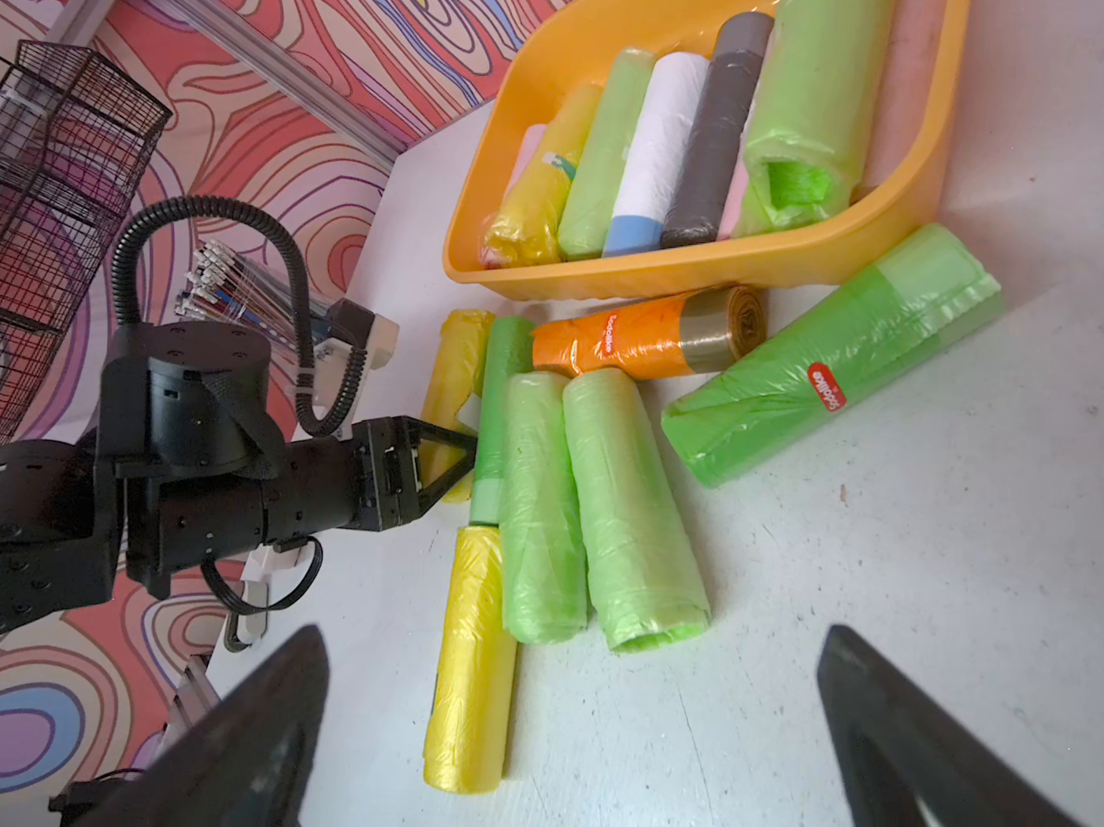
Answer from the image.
After turning the picture upside down, would the long yellow roll at (472, 660) end up nearer the top edge than the labelled green roll at (831, 357)?
A: yes
B: no
A
On a mirror-reversed display of this view, which side of the labelled green roll at (831, 357) would the orange roll at (627, 345) show up on, left or right?
A: right
B: left
A
Reading the image from its right edge, does the labelled green roll at (831, 357) come later than the long yellow roll at (472, 660)?
A: yes
B: no
B
Using top-left origin pixel coordinates, which of the long yellow roll at (472, 660) or the labelled green roll at (831, 357) has the maximum vertical coordinate?
A: the long yellow roll
B: the labelled green roll
A
